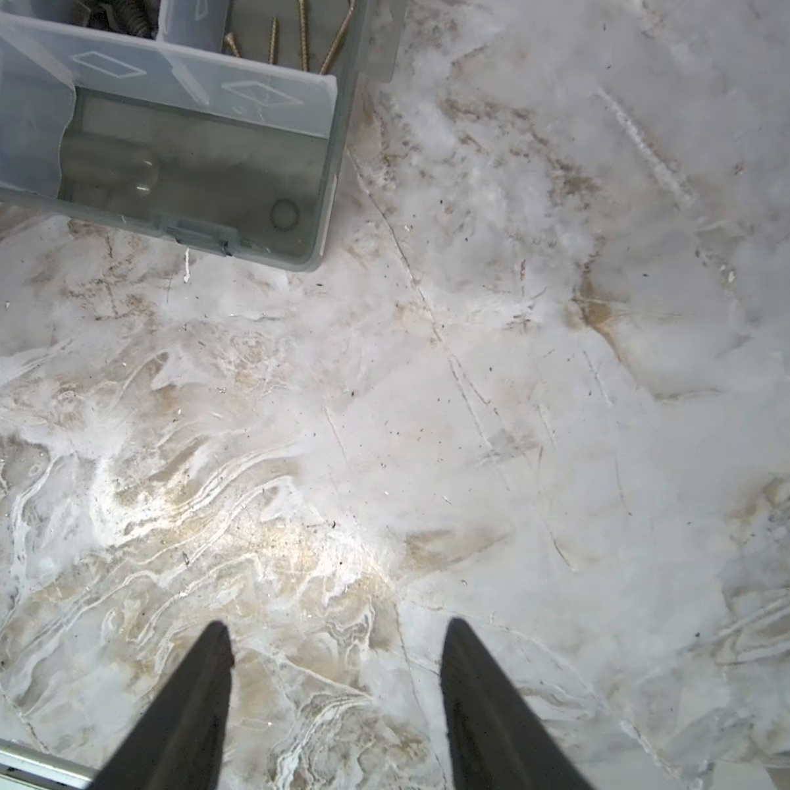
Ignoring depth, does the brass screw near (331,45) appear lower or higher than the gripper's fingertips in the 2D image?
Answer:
In the 2D image, the brass screw near (331,45) appears higher than the gripper's fingertips.
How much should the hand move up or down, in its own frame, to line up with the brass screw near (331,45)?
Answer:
Move the gripper 133 millimetres up.
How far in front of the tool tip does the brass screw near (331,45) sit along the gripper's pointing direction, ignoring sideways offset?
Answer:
207 millimetres from the fingertips.
